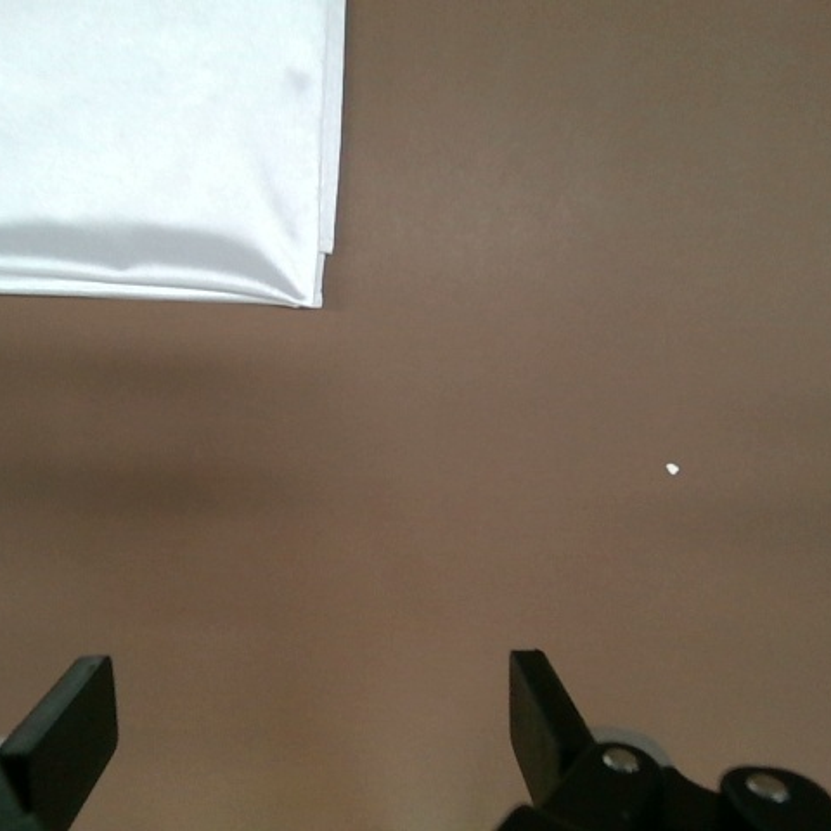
From the tips of the fingers, how far forward along the approach axis is the cloth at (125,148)? Use centimeters. No need to be exact. Just the number.
31

Please say whether the cloth lies to the right of the robot's hand.
nope

